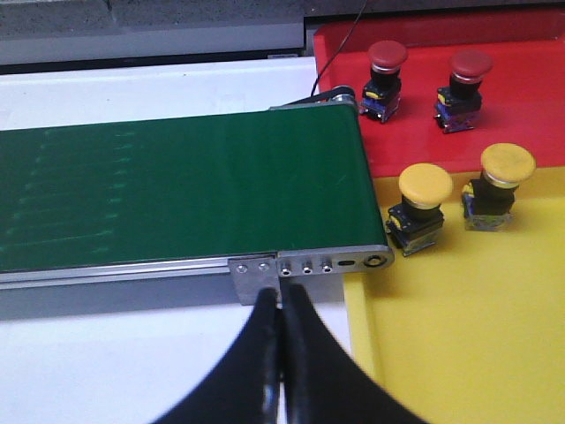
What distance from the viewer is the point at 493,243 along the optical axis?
1.209 ft

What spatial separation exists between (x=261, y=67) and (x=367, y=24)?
0.452ft

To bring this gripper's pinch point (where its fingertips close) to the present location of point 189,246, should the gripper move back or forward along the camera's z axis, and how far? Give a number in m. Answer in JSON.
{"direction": "forward", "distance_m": 0.187}

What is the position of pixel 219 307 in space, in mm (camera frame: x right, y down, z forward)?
(-49, 86, 352)

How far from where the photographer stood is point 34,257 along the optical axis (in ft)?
1.002

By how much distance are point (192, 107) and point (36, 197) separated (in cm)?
21.9

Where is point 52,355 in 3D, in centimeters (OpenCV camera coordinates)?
(-17.4, 11.8, 33.5)

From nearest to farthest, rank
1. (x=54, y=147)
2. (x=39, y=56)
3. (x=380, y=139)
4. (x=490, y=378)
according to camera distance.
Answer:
1. (x=490, y=378)
2. (x=54, y=147)
3. (x=380, y=139)
4. (x=39, y=56)

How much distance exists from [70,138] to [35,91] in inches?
8.84

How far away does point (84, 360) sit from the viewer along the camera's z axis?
331mm

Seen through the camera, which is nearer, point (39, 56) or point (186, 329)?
point (186, 329)

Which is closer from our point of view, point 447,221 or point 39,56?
point 447,221

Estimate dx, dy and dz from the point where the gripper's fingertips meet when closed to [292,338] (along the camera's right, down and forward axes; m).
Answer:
(0.000, -0.005, -0.029)

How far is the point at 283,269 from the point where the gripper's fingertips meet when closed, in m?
0.185

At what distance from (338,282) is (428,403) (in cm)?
10.7

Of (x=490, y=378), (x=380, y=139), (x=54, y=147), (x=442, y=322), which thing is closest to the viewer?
(x=490, y=378)

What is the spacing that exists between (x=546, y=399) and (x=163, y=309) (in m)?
0.282

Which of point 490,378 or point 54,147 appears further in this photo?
point 54,147

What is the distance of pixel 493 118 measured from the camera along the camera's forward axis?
460 mm

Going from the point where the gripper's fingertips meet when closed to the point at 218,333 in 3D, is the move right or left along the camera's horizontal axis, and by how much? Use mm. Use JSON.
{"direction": "left", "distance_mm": 50}

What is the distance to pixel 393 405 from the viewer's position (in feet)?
0.213

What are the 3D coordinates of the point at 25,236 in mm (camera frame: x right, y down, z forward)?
(-184, 25, 317)

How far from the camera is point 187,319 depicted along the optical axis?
346 millimetres

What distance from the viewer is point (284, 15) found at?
0.508 metres

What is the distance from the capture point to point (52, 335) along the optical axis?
0.346 meters

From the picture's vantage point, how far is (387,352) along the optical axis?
318mm

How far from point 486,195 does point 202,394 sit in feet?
1.087
